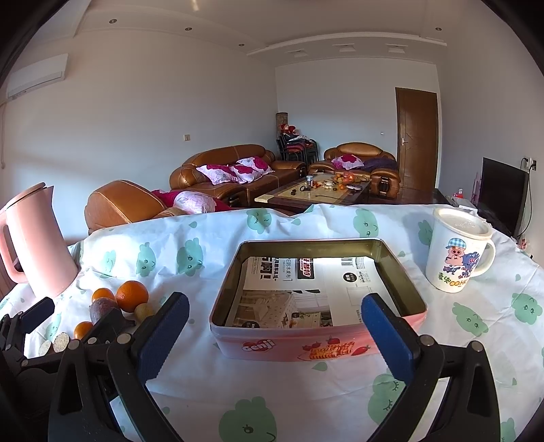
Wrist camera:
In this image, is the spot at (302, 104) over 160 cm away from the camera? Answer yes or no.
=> Yes.
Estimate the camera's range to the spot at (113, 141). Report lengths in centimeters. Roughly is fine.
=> 163
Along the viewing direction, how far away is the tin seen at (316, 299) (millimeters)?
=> 239
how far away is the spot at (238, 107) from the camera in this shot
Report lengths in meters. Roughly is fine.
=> 3.18
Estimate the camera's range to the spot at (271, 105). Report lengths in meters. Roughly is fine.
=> 3.94
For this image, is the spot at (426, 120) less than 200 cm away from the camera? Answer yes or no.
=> No.
